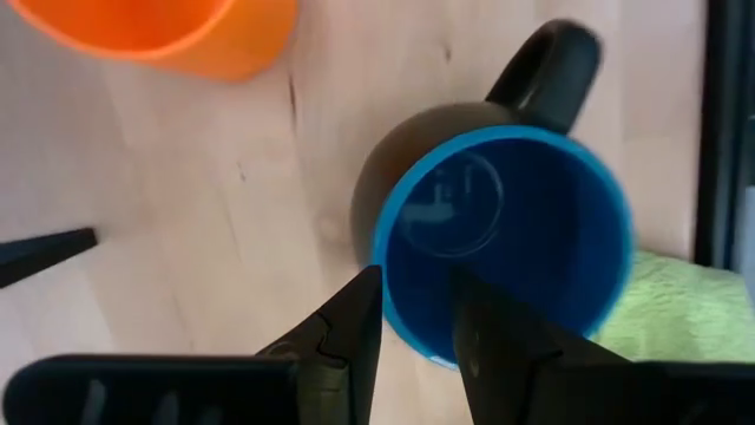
Input: left or right of the jaws: the dark blue mug located at (501,230)
Output: With respect to the fingers, the dark blue mug located at (501,230) is located on the right.
Input: How much more must the gripper move forward for its fingers to be level with the dark blue mug located at (501,230)? Measure in cm.
Output: Measured along the approach axis, the fingertips are short of the dark blue mug located at (501,230) by 8.5 cm.
